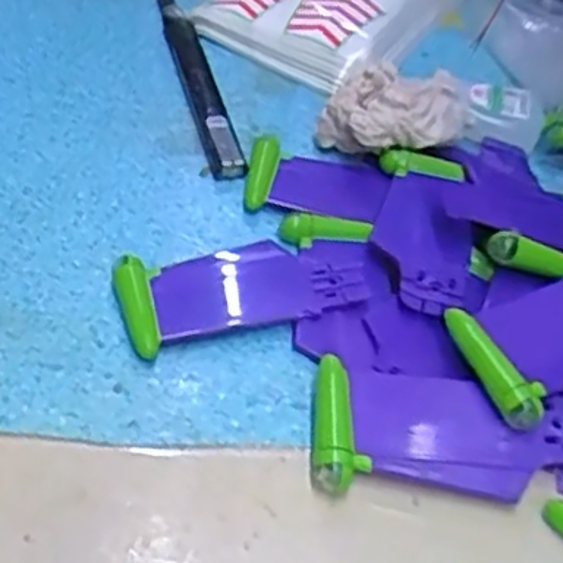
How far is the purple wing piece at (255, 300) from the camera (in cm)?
31.2
